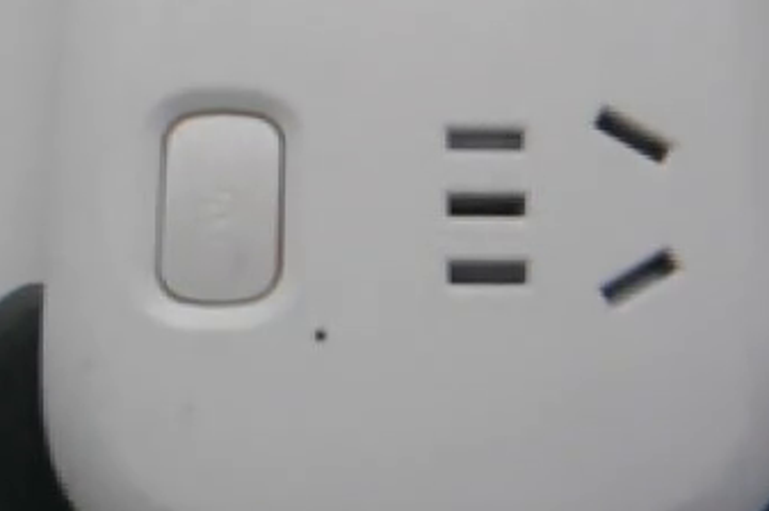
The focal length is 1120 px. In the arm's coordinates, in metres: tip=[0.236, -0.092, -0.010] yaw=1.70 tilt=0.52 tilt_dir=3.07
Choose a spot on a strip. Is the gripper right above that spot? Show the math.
Strip: pixel (416, 78)
Going straight down, the gripper lands at: (426, 419)
Error right in the image ≈ -0.005 m
Error up in the image ≈ 0.031 m
Image right, in the arm's axes = (cos(yaw), sin(yaw)) = (cos(1.70), sin(1.70)) = (-0.129, 0.992)
Image up, in the arm's axes = (-sin(yaw), cos(yaw)) = (-0.992, -0.129)
Move = error right · image right + error up · image up = -0.005 · (-0.129, 0.992) + 0.031 · (-0.992, -0.129) = (-0.030, -0.009) m
Target = tip + move = (0.236, -0.092) + (-0.030, -0.009) = (0.206, -0.101) m
Length of the move = √((-0.030)² + (-0.009)²) = 0.031 m
Lined up (within 0.02 m)? 0.031 ≥ 0.02, so no
